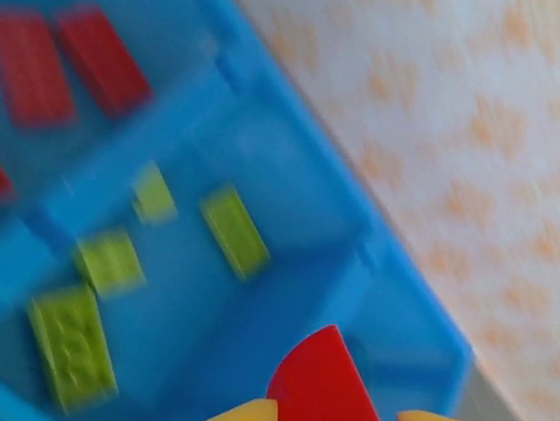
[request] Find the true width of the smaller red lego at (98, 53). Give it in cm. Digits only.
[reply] 3.6
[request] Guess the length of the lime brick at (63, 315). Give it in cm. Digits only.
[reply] 6.8
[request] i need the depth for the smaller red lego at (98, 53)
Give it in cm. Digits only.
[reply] 32.9
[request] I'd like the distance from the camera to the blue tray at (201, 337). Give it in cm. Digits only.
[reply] 37.6
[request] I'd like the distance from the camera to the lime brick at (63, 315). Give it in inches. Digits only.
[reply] 11.5
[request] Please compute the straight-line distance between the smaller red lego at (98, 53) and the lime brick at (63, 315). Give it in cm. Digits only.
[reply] 16.9
